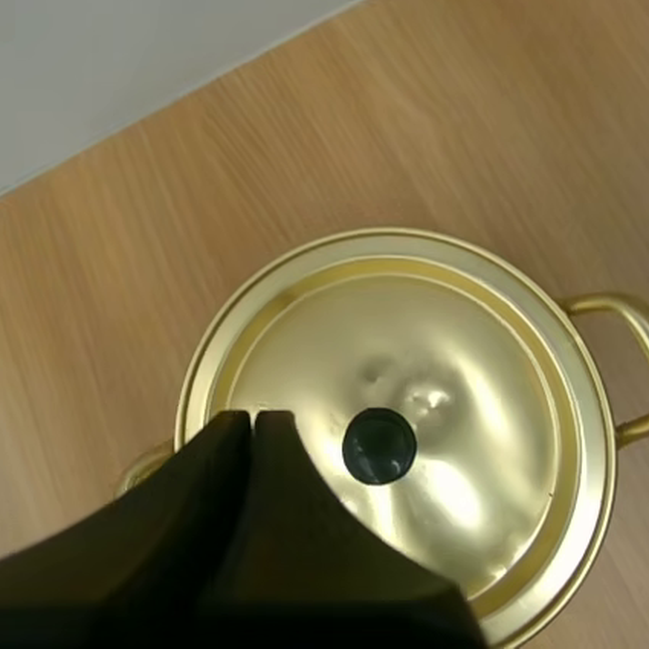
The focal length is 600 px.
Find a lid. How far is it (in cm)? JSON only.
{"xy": [442, 390], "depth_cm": 23.0}
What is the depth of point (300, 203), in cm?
32.6
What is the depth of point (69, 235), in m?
0.350
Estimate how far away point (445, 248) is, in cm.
23.9
